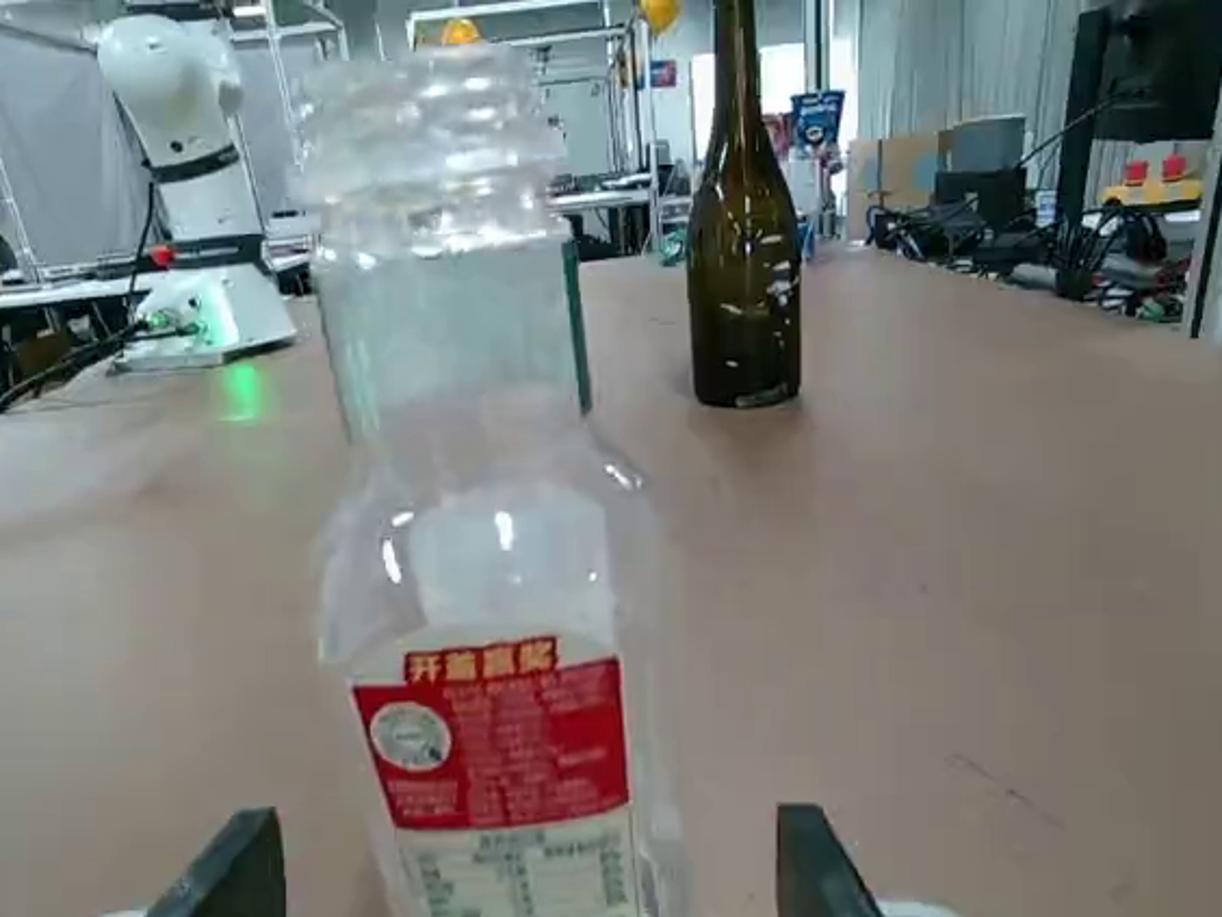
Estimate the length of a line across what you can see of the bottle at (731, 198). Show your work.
Physical size ≈ 7.0 cm
Opposite edges: (693, 200), (789, 197)
Apparent size = √((789 - 693)² + (200 - 197)²) = 96 px
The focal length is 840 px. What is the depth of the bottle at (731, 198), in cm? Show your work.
Depth = focal length × physical size / apparent size = 840 × 7.0 / 96 = 61.2 cm
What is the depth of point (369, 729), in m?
0.13
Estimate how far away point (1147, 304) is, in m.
0.80
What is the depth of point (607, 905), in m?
0.15
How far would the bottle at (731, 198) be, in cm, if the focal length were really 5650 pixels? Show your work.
Depth = focal length × physical size / apparent size = 5650 × 7.0 / 96 = 412.0 cm
